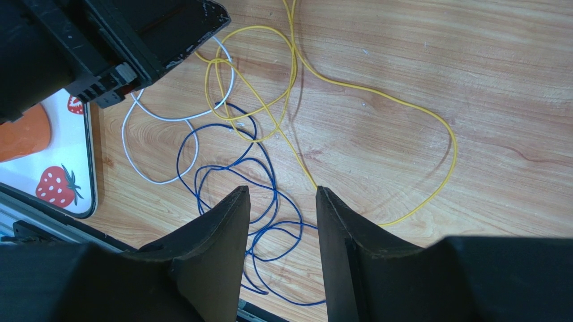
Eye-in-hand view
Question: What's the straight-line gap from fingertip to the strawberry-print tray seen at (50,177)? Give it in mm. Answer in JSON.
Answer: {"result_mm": 414}

